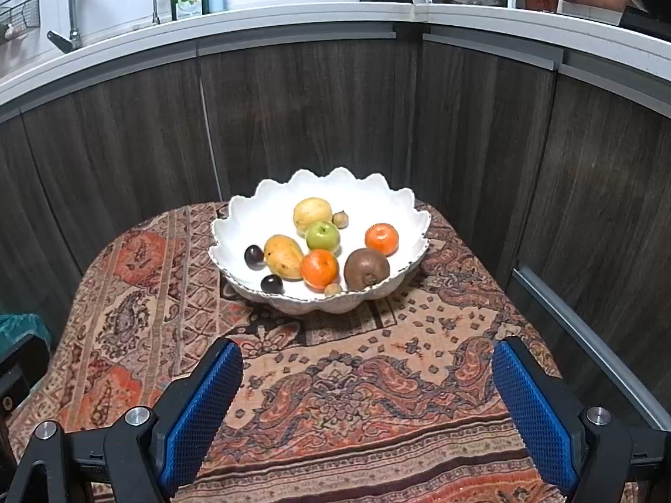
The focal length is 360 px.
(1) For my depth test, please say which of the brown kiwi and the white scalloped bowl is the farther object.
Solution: The white scalloped bowl.
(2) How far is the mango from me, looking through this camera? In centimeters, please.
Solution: Approx. 44.4 cm.
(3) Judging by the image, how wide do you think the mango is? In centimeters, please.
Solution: Approx. 4.9 cm.
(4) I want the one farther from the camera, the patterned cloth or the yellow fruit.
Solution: The yellow fruit.
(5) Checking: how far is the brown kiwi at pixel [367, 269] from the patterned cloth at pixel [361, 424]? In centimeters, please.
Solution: Approx. 17.0 cm.
